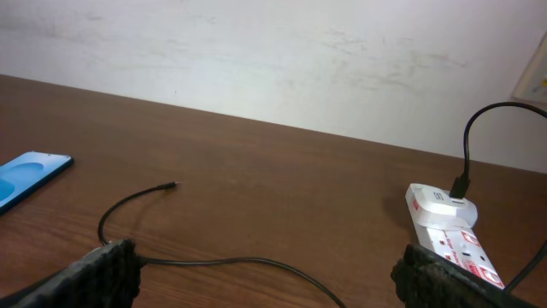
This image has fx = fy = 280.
Gripper needs to go left or right to reach the phone near (26, 178)? -> left
how far do I still have to push forward to be even with the phone near (26, 178) -> 10 in
